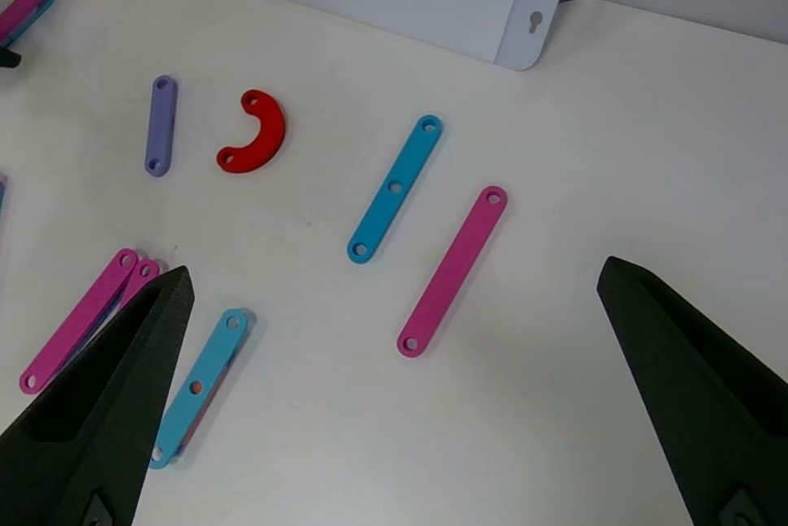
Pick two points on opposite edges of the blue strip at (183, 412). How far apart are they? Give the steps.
Physical span ~ 12.0 cm
Endpoints: (152, 468), (241, 311)
Span in pixels = sqrt((241 - 152)**2 + (468 - 311)**2) = 180 px
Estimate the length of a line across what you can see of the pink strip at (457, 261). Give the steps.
Physical span ~ 13.0 cm
Endpoints: (404, 355), (500, 188)
Span in pixels = sqrt((500 - 404)**2 + (355 - 188)**2) = 193 px
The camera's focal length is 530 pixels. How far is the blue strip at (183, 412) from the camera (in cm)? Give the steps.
Distance from the camera = focal length * physical span / span in pixels = 530 * 12.0 / 180 = 35.3 cm
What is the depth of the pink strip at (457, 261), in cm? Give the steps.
Distance from the camera = focal length * physical span / span in pixels = 530 * 13.0 / 193 = 35.7 cm
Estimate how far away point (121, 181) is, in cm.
42.8
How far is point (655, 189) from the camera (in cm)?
34.3
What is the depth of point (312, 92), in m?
0.412
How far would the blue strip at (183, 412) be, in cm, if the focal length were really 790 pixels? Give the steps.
Distance from the camera = focal length * physical span / span in pixels = 790 * 12.0 / 180 = 52.7 cm
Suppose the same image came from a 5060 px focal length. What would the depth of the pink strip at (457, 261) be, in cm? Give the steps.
Distance from the camera = focal length * physical span / span in pixels = 5060 * 13.0 / 193 = 340.8 cm
